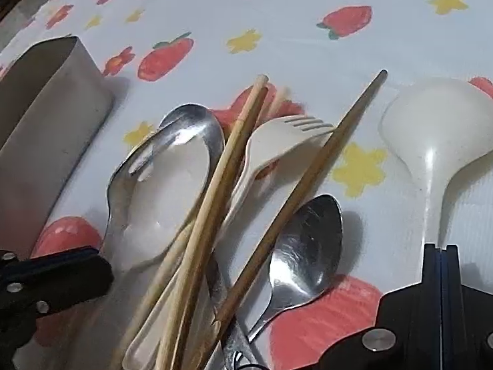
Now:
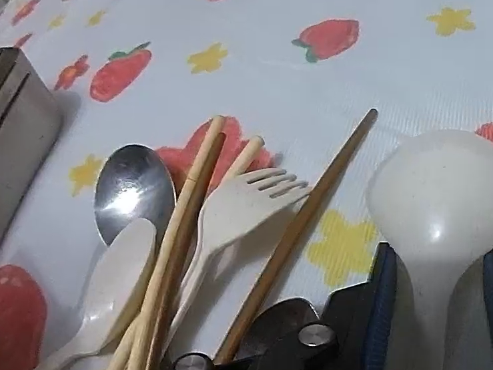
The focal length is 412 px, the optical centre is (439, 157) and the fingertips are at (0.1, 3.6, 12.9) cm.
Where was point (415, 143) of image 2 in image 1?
[415, 88]
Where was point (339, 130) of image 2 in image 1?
[356, 87]
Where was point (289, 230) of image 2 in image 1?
[316, 158]
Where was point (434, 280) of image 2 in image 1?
[430, 180]
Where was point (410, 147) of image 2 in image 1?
[411, 92]
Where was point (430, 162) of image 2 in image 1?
[426, 101]
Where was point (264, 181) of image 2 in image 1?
[297, 121]
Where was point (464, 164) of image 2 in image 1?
[453, 102]
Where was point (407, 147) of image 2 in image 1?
[408, 92]
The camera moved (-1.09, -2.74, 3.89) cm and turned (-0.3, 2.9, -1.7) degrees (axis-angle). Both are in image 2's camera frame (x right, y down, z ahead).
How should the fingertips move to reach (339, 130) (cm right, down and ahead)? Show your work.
In image 1: (356, 87)
Lens distortion: small
With the camera's turn undone = (356, 87) rotated by (0.3, -2.9, 1.7) degrees = (336, 81)
Shift in y = 81 - 130 = -49 px
Pixels from centre = 81 - 157 = -76 px
Depth = (focal length * move down - pixels from centre * move ahead) / shift = (412 * (-2.74) - (-76) * 3.89) / (-49) = (-1128.88 - (-295.64)) / (-49) = -833.24 / (-49) = 17.0 cm
Right of the camera = (x - centre x) * depth / focal length = (339 - 439) * 17.0 / 412 = -4.1 cm
Down from the camera = (y - centre y) * depth / focal length = (130 - 157) * 17.0 / 412 = -1.1 cm
From the fingertips = (right, down, depth) - fingertips = (-4.1, -1.1, 17.0) - (0.1, 3.6, 12.9) = (-4.2, -4.7, 4.1) cm
Is that point where the fingertips would close? no
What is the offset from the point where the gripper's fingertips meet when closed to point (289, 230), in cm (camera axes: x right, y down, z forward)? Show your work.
In image 1: (316, 158)
Lens distortion: small
With the camera's turn undone = (316, 158) rotated by (0.3, -2.9, 1.7) degrees = (293, 152)
Shift in y = 152 - 230 = -78 px
Pixels from centre = 152 - 157 = -5 px
Depth = (focal length * move down - pixels from centre * move ahead) / shift = (412 * (-2.74) - (-5) * 3.89) / (-78) = (-1128.88 - (-19.45)) / (-78) = -1109.43 / (-78) = 14.2 cm
Right of the camera: about -5.5 cm
Down from the camera: about 2.7 cm
From the fingertips = (right, down, depth) - fingertips = (-5.5, 2.7, 14.2) - (0.1, 3.6, 12.9) = (-5.6, -0.9, 1.3) cm
Is that point where the fingertips would close? no
